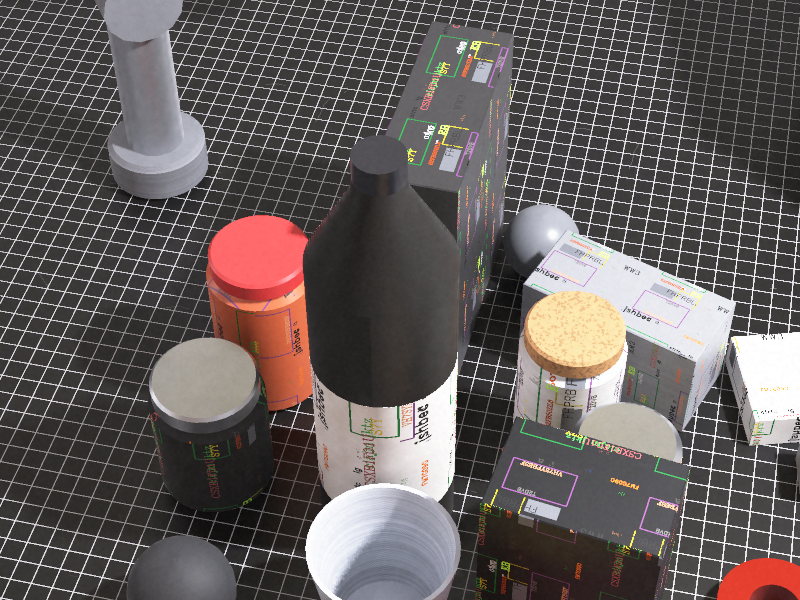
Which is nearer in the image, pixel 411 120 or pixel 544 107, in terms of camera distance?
pixel 411 120

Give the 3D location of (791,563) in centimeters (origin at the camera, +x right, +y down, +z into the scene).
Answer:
(24.6, 16.6, 99.0)

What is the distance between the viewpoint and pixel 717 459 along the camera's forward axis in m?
1.068

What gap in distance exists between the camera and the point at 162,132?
1.210 meters

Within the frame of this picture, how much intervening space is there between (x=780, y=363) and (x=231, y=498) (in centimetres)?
38.7

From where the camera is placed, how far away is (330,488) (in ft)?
3.256

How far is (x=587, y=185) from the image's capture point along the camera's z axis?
1.249 meters

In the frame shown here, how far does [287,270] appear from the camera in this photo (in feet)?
3.319

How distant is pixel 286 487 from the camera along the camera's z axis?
105.6 centimetres

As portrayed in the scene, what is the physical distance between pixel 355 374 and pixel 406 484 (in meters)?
0.109

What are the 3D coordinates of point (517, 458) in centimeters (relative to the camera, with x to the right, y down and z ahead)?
(6.4, 8.7, 86.1)

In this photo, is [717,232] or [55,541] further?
[717,232]

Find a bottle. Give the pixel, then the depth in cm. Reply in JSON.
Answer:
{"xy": [383, 332], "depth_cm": 85.5}

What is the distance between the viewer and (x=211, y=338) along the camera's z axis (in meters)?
1.013

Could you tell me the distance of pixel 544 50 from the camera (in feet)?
4.470

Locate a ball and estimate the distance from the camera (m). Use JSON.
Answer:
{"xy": [534, 236], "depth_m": 1.140}

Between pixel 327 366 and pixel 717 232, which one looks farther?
pixel 717 232

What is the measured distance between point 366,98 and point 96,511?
45.0 cm

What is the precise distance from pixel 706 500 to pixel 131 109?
514 millimetres
